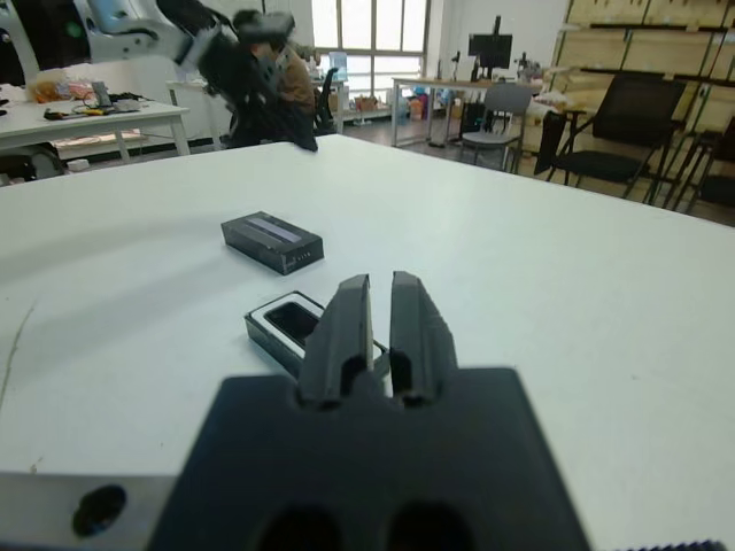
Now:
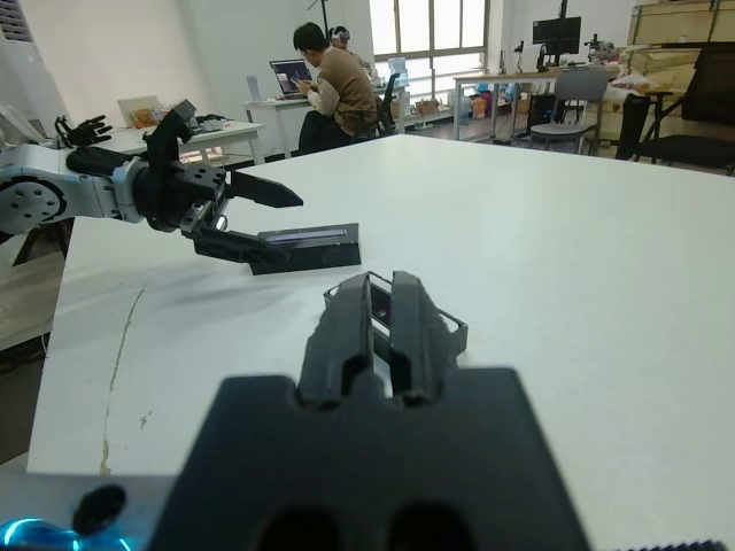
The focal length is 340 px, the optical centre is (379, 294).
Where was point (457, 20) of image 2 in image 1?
[398, 24]
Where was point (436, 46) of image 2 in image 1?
[378, 46]
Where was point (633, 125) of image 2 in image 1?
[551, 140]
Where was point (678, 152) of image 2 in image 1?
[588, 166]
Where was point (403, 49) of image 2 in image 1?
[344, 45]
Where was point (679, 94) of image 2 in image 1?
[591, 114]
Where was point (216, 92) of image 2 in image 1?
[135, 66]
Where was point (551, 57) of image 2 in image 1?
[484, 70]
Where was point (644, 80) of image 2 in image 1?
[562, 98]
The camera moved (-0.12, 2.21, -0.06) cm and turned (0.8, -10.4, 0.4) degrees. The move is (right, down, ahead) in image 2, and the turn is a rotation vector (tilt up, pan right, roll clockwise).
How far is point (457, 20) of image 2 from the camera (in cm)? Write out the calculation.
Same point in image 1: (398, 24)
Lens distortion: small
With the camera's turn undone = (398, 24) rotated by (-0.8, 10.4, -0.4) degrees = (459, 24)
Parallax in y = 24 - 20 = 4 px, too small to triangulate
Depth ≈ 420.2 cm
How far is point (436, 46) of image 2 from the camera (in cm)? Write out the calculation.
Same point in image 1: (378, 46)
Lens distortion: small
With the camera's turn undone = (378, 46) rotated by (-0.8, 10.4, -0.4) degrees = (438, 49)
Parallax in y = 49 - 46 = 3 px, too small to triangulate
Depth ≈ 421.2 cm
